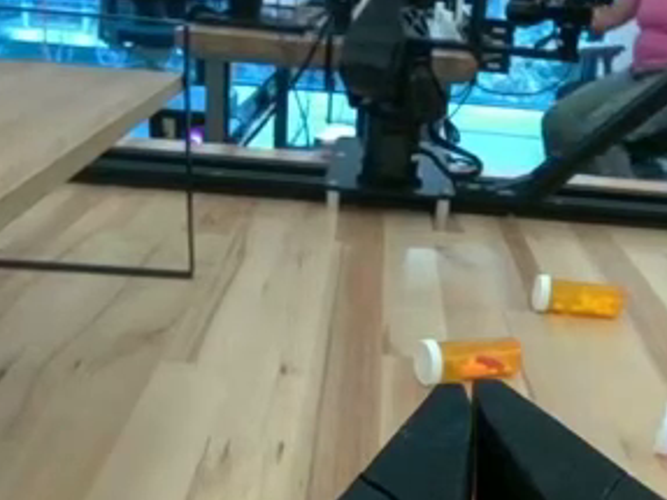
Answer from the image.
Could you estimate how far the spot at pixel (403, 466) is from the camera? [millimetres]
75 millimetres from the camera.
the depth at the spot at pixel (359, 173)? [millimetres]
771 millimetres or so.
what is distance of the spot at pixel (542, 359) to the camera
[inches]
It's roughly 19.2 inches from the lens.
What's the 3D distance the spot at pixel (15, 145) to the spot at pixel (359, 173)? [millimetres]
Just about 464 millimetres.
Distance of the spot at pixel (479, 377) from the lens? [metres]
Estimated at 0.455 metres.
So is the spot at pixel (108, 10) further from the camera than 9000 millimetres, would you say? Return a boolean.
False
